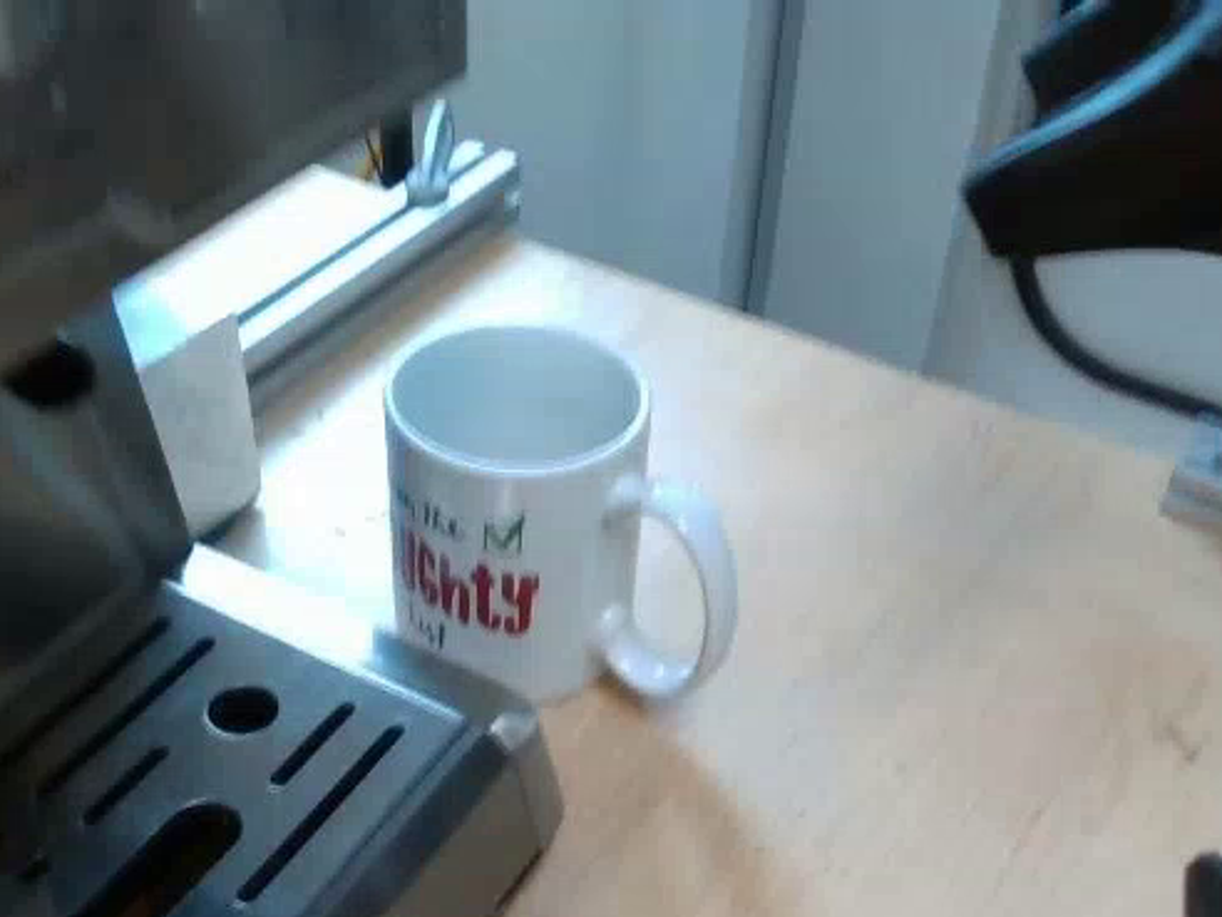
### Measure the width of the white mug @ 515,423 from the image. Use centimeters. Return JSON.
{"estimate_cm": 9.7}

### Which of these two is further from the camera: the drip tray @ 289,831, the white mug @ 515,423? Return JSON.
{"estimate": "white mug"}

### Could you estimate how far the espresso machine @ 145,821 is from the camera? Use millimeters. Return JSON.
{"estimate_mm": 376}

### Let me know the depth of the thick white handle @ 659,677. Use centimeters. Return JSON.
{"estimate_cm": 49.0}

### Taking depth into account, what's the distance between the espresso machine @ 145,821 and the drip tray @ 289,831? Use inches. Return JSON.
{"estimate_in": 1.4}

